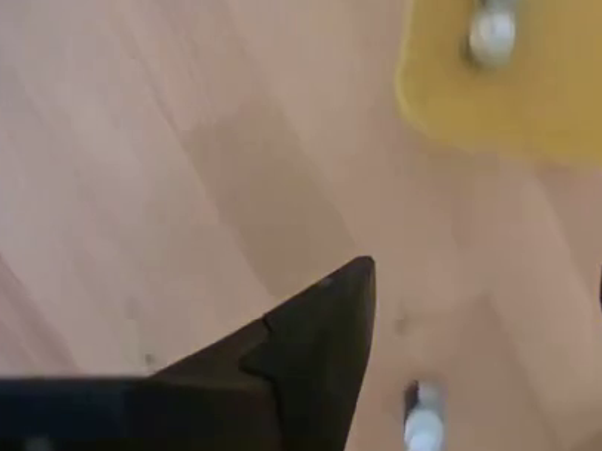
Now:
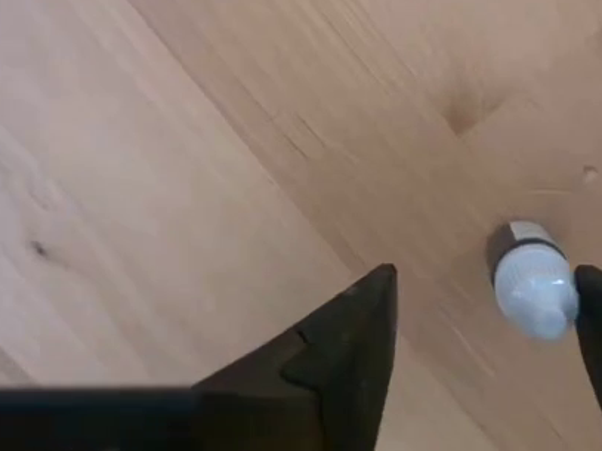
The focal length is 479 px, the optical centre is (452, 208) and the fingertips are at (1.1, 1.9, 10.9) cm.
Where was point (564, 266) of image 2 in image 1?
[439, 427]
